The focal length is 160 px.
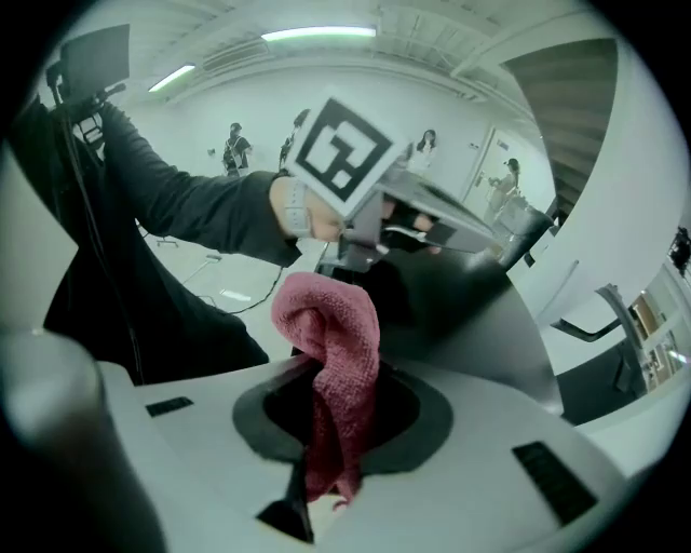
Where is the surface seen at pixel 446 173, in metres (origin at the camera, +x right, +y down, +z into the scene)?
(1.933, -1.863, 2.487)

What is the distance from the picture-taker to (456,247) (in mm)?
136

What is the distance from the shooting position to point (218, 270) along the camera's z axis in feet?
5.932

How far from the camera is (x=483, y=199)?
101.42 inches

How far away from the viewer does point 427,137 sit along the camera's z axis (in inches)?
80.08

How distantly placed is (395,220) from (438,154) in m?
3.406

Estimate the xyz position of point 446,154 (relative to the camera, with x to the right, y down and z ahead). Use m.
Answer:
(1.848, -2.111, 2.263)

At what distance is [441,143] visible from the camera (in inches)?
84.39

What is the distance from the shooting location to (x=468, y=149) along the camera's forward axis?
209.2cm

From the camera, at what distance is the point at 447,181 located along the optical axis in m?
2.591

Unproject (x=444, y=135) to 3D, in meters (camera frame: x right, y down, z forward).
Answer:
(1.734, -2.359, 2.041)

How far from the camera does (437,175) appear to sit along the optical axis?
8.382 ft

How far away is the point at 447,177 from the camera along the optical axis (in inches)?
99.87
